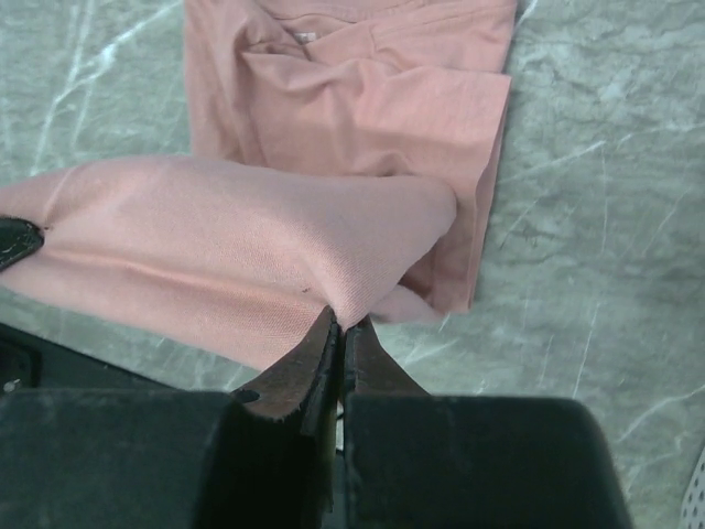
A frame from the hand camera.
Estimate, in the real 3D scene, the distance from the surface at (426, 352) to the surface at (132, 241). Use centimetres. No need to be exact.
21 centimetres
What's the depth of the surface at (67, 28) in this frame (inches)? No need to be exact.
13 inches
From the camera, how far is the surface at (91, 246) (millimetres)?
184 millimetres
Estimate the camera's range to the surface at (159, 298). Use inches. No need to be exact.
7 inches
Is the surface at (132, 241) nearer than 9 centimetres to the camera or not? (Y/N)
N
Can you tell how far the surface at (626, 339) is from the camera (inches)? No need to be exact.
11 inches
